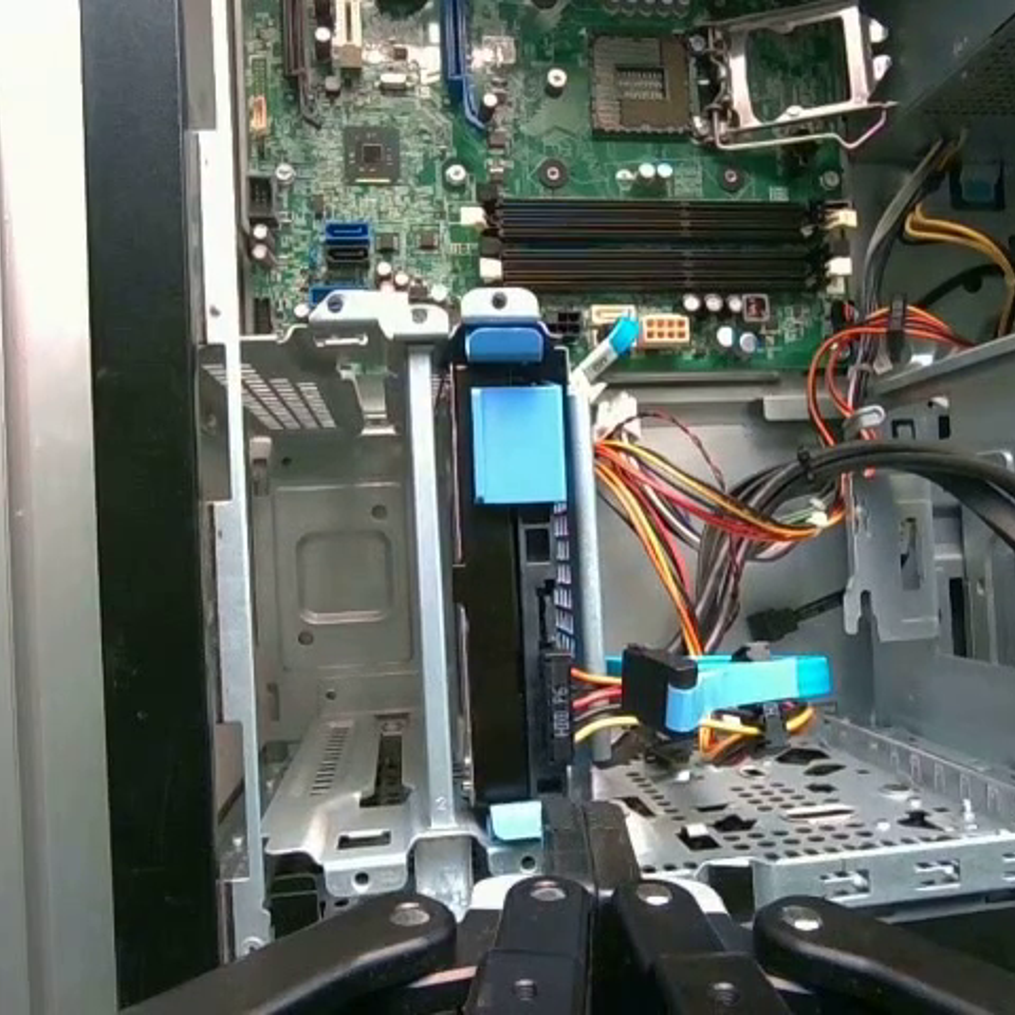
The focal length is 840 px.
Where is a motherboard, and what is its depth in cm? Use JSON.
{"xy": [447, 146], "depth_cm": 32.8}
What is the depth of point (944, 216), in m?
0.37
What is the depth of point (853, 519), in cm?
29.8
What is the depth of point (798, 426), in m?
0.36
